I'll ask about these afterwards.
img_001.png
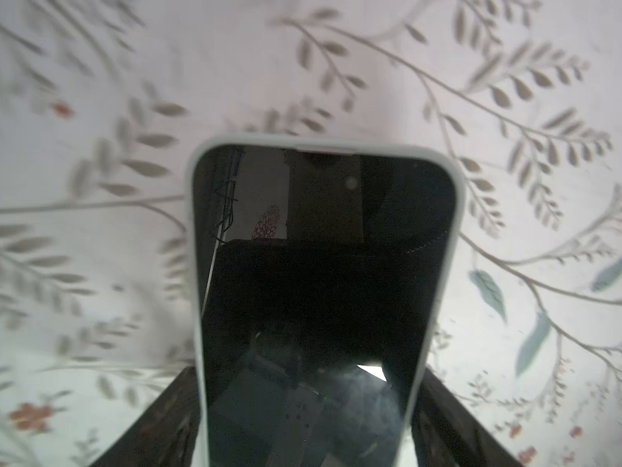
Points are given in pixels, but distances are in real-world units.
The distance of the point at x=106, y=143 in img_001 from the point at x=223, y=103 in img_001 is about three centimetres.
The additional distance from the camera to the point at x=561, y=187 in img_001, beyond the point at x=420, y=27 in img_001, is three centimetres.
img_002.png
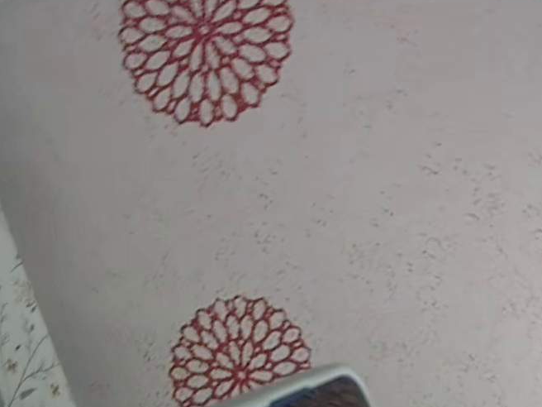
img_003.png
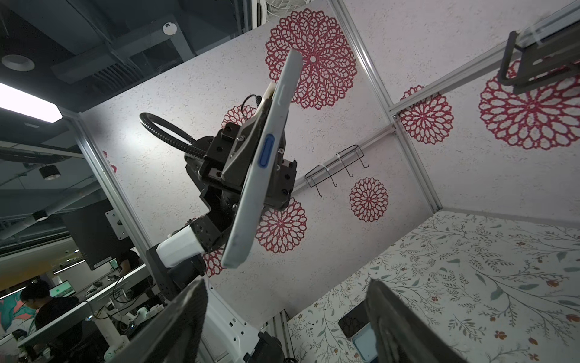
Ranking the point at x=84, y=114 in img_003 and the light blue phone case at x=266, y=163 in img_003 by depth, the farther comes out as the point at x=84, y=114 in img_003.
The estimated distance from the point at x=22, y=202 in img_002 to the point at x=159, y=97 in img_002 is twenty-one centimetres.
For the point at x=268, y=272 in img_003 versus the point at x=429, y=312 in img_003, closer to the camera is the point at x=429, y=312 in img_003.
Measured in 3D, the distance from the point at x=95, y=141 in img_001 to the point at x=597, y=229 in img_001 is twenty-one centimetres.
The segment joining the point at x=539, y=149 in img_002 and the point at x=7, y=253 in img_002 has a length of fifty-seven centimetres.
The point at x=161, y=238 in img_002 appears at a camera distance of sixty-six centimetres.
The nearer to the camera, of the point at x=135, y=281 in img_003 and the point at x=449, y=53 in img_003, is the point at x=449, y=53 in img_003.
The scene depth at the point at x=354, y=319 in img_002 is sixty-two centimetres.
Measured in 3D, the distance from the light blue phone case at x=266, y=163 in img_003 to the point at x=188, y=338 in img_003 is eight centimetres.
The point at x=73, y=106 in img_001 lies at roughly seven centimetres from the camera.
